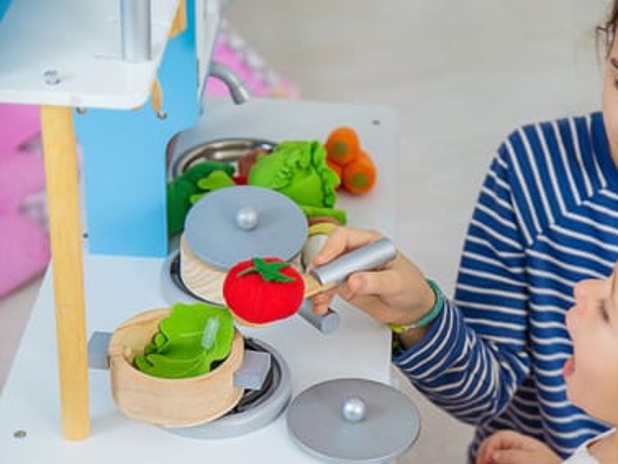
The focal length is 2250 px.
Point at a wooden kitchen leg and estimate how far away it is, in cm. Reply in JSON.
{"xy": [66, 269], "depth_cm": 179.4}
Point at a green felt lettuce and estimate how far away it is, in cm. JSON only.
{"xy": [187, 341], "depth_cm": 191.2}
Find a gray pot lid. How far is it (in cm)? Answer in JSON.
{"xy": [353, 422], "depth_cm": 193.1}
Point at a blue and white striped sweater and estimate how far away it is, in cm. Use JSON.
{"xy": [536, 281], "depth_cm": 214.4}
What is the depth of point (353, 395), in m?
1.954
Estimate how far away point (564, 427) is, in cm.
219.0
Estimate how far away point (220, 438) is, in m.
1.912
